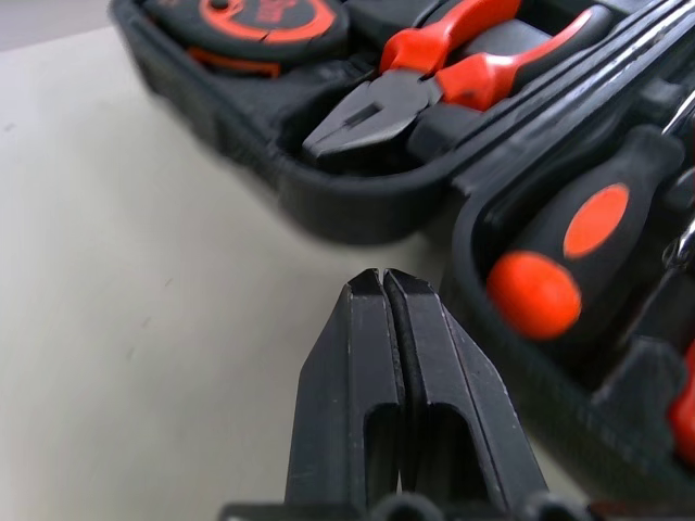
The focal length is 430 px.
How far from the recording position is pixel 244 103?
0.127 meters

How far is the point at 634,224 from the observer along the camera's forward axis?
11.2 centimetres

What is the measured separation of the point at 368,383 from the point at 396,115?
0.306 ft

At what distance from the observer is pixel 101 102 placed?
0.161 meters

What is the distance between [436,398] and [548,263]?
5.8cm

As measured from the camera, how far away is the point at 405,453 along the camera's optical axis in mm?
63

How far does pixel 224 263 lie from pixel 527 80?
11.6 centimetres

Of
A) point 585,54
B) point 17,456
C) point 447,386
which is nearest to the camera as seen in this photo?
point 447,386

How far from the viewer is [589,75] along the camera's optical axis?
0.135 metres

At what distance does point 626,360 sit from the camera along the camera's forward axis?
0.093 m

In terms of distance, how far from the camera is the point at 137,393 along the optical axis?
99 mm

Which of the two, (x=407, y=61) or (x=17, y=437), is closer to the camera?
(x=17, y=437)

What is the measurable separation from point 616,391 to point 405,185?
0.212 ft

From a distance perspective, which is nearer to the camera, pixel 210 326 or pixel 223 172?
pixel 210 326

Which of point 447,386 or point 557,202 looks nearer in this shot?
point 447,386

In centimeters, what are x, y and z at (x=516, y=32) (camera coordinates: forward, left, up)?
(16.2, -6.6, 8.9)

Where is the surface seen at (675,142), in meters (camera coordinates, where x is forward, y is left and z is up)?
(0.132, -0.103, 0.038)

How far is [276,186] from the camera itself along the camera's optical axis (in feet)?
0.390

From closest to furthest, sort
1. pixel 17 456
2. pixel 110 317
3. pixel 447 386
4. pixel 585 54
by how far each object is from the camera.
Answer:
pixel 447 386, pixel 17 456, pixel 110 317, pixel 585 54

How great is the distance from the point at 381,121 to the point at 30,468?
0.398 ft

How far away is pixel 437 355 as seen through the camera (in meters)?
0.066

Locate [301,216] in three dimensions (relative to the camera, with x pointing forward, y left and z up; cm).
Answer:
(12.0, 1.2, 1.3)

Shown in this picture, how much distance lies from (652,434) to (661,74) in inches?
5.07
